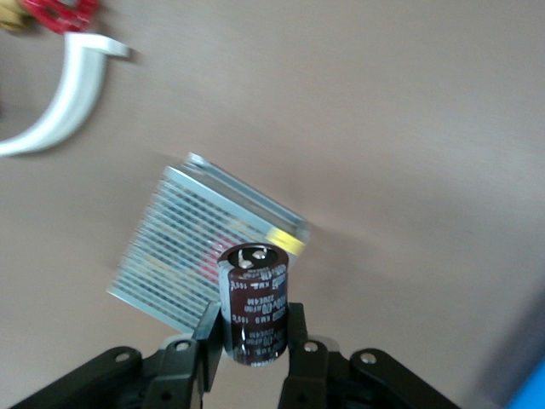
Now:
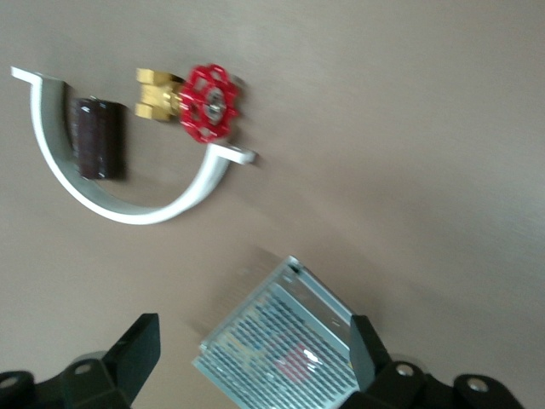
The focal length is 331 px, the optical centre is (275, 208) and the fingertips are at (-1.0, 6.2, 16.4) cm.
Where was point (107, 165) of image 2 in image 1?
out of view
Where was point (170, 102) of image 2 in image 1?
out of view
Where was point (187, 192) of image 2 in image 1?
[57, 100]
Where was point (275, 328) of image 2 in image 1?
[187, 222]
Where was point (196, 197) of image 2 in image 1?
[69, 103]
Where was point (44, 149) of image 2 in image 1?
out of view
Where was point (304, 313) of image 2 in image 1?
[211, 195]
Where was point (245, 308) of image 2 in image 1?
[150, 208]
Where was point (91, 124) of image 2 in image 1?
out of view
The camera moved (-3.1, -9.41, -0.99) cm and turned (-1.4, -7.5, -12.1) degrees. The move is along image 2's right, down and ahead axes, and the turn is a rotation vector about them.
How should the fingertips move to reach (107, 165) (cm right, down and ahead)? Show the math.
In image 1: out of view, so can't triangulate
Depth by eye ≈ 26.4 cm
Right of the camera = (x - centre x) × depth / focal length = (107 - 275) × 26.4 / 331 = -13.4 cm
Down from the camera = (y - centre y) × depth / focal length = (165 - 208) × 26.4 / 331 = -3.4 cm
From the fingertips = (right, down, depth) - fingertips = (-13.4, -3.4, 26.4) - (-1.0, 6.2, 16.4) = (-12.4, -9.6, 10.0) cm
Is that point where the fingertips would close? no
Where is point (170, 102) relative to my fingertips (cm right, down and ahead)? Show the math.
In image 1: out of view, so can't triangulate
Depth by eye ≈ 22.9 cm
Right of the camera = (x - centre x) × depth / focal length = (170 - 275) × 22.9 / 331 = -7.3 cm
Down from the camera = (y - centre y) × depth / focal length = (102 - 208) × 22.9 / 331 = -7.3 cm
From the fingertips = (right, down, depth) - fingertips = (-7.3, -7.3, 22.9) - (-1.0, 6.2, 16.4) = (-6.3, -13.5, 6.5) cm
Is that point where the fingertips would close? no
